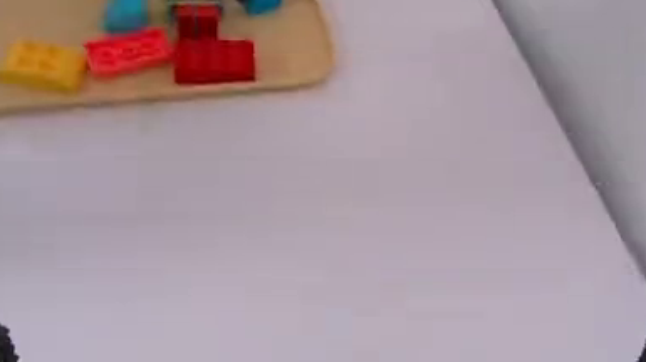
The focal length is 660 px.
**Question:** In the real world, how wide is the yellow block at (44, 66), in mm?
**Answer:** I'd say 36mm.

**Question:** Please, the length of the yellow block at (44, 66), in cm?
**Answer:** I make the yellow block at (44, 66) about 6cm.

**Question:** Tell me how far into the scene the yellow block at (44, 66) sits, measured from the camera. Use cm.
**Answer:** Around 49cm.

